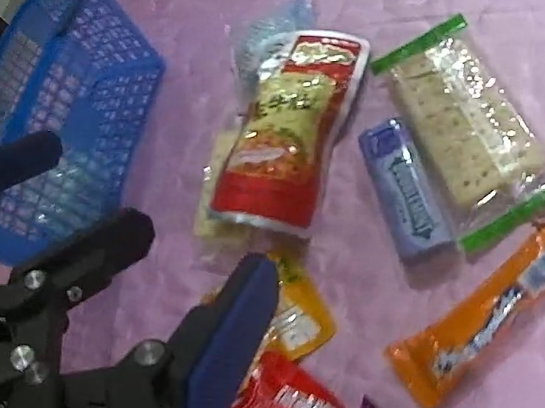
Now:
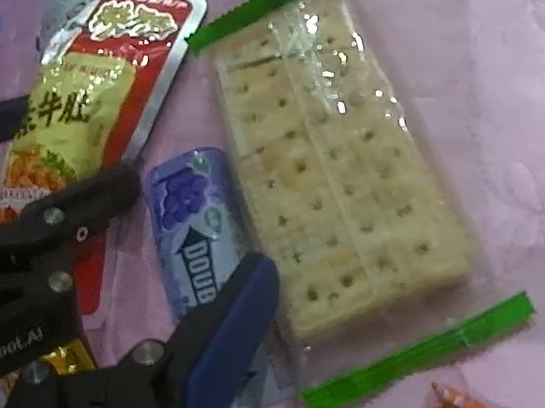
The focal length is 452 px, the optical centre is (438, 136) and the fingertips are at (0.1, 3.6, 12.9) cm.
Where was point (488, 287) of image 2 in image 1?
out of view
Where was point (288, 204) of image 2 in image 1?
[450, 140]
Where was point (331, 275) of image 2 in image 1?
[476, 171]
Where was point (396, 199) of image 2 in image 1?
[507, 132]
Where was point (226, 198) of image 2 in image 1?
[413, 140]
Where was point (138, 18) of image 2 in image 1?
[328, 52]
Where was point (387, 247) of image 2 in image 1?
[505, 155]
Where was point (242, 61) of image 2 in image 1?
[411, 74]
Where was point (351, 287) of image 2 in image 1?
[487, 177]
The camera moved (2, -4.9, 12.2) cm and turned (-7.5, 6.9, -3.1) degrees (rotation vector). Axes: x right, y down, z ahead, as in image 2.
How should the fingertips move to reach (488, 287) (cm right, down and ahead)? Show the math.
In image 1: out of view, so can't triangulate
Depth ≈ 12.2 cm
Right of the camera ≈ 1.4 cm
Down from the camera ≈ 4.3 cm
From the fingertips = (right, down, depth) - fingertips = (1.4, 4.3, 12.2) - (0.1, 3.6, 12.9) = (1.3, 0.7, -0.7) cm
Between the fingers? yes
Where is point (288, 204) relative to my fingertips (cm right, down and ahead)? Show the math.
In image 1: (450, 140)
Lens distortion: small
Without the rotation = (450, 140) rotated by (7.5, -6.9, 3.1) degrees = (397, 80)
Parallax in y = 80 - 204 = -124 px
Pixels from centre = 80 - 136 = -56 px
Depth = (focal length * move down - pixels from centre * move ahead) / parallax = (452 * (-4.9) - (-56) * 12.2) / (-124) = (-2214.8 - (-683.2)) / (-124) = -1531.6 / (-124) = 12.4 cm
Right of the camera ≈ -4.3 cm
Down from the camera ≈ 1.9 cm
From the fingertips = (right, down, depth) - fingertips = (-4.3, 1.9, 12.4) - (0.1, 3.6, 12.9) = (-4.4, -1.7, -0.5) cm
Between the fingers? no
